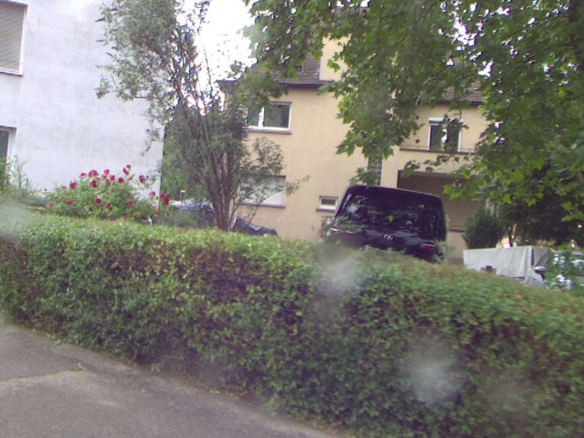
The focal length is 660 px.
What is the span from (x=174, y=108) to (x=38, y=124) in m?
8.41

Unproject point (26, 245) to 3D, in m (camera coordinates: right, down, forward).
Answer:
(-2.39, 0.23, 5.69)

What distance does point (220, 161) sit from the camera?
7101 millimetres

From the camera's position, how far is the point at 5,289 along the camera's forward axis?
5.92 meters

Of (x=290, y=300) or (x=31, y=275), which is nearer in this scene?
(x=290, y=300)

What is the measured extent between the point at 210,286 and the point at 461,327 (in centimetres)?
176

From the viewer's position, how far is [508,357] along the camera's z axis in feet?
13.1

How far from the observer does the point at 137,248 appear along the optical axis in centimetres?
519

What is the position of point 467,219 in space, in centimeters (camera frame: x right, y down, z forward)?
(724, 4, 2860)

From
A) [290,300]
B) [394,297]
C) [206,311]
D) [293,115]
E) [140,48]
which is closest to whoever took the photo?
[394,297]

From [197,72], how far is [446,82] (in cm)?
281

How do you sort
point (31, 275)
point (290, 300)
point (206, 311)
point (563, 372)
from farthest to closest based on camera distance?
point (31, 275) > point (206, 311) > point (290, 300) > point (563, 372)

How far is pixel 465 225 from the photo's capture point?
987 inches

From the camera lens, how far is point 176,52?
22.7ft

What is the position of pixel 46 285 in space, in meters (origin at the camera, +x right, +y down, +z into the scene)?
(-2.17, 0.56, 5.60)

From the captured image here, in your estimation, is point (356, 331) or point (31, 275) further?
point (31, 275)

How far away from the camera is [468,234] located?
24164mm

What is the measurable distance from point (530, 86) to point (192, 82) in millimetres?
3681

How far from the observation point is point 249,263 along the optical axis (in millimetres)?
4776

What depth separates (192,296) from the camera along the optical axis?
4.74m

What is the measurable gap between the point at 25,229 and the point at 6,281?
573 millimetres

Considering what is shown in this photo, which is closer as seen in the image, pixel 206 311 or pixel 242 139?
pixel 206 311

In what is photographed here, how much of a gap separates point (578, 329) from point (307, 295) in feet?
5.11
